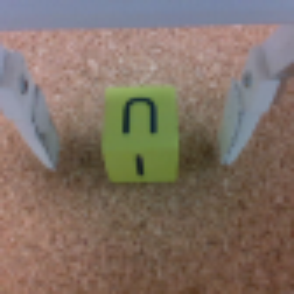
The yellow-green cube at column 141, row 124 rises 3.5cm from the table.
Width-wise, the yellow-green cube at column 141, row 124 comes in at 3.3cm.
